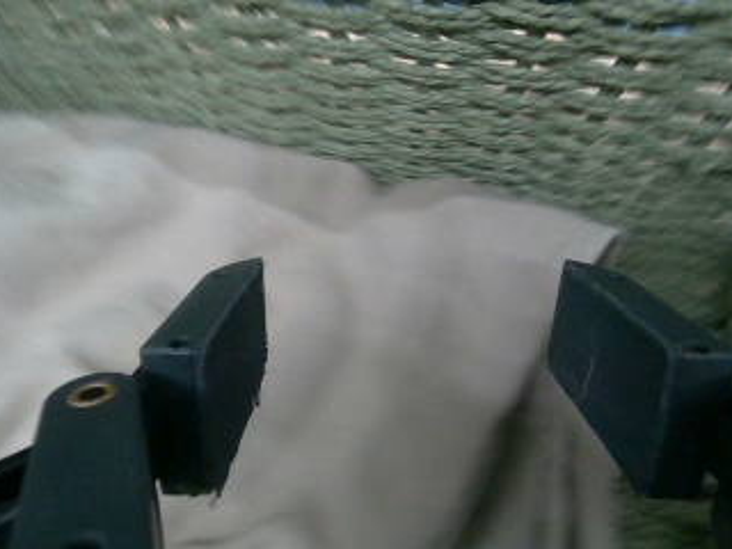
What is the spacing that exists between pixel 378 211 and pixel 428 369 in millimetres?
56

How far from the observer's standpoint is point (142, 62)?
0.173 meters

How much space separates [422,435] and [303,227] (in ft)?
0.273

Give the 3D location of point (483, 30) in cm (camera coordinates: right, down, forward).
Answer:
(3.0, -6.1, 12.5)

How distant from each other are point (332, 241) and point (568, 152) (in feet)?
0.263

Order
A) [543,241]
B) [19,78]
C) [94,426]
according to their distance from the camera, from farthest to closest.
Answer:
1. [19,78]
2. [543,241]
3. [94,426]

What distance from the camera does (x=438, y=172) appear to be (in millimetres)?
179

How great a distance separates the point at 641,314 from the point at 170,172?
0.529 feet

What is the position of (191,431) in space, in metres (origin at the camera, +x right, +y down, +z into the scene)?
(-0.025, 0.022, 0.070)

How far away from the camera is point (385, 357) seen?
0.148m

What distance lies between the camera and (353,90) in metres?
0.157

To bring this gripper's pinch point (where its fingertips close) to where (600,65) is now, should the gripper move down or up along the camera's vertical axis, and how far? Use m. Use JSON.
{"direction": "up", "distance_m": 0.059}

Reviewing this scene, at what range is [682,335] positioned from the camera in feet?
0.231

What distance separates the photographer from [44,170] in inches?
6.90

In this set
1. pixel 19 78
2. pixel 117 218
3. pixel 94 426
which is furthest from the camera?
pixel 19 78

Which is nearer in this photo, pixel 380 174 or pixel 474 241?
pixel 474 241

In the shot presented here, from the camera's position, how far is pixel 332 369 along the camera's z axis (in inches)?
5.87

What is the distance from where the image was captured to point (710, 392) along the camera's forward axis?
2.65 inches

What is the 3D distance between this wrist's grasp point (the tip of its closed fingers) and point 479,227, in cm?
4.3

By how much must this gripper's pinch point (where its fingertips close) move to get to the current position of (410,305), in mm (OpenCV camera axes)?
(6, 3, 39)

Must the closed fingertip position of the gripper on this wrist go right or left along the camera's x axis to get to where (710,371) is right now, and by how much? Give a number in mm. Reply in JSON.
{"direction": "right", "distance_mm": 38}

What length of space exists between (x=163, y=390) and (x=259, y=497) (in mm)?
69

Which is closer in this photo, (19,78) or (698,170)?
(698,170)

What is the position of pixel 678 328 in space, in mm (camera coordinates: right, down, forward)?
(45, 8, 72)

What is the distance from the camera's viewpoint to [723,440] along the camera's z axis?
0.067 m

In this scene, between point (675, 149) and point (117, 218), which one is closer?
point (675, 149)

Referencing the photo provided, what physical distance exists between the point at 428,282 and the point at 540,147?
0.055m
